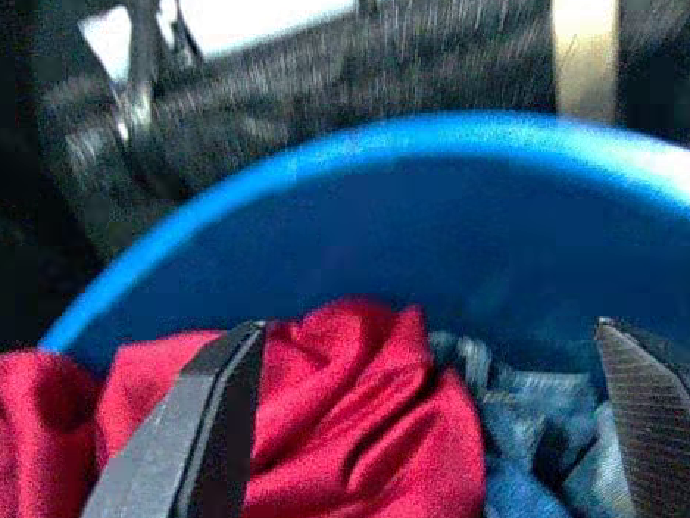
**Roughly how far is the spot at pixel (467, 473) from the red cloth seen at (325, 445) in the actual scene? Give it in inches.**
Somewhere around 1.7 in.

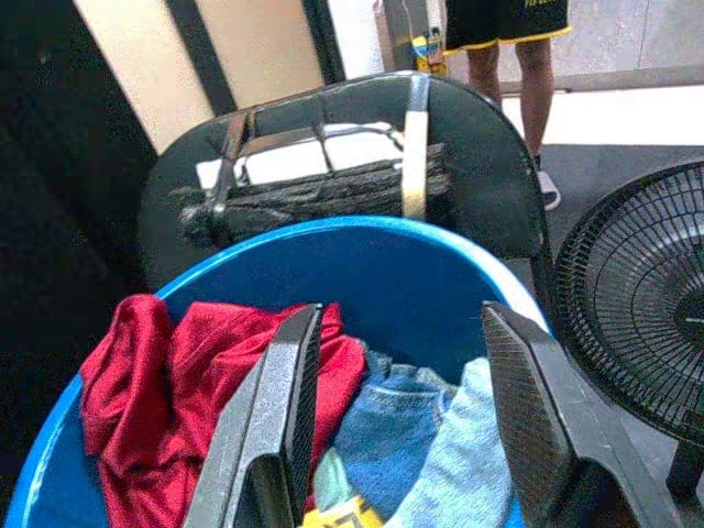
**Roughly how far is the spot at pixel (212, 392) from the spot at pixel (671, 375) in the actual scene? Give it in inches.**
Somewhere around 18.5 in.

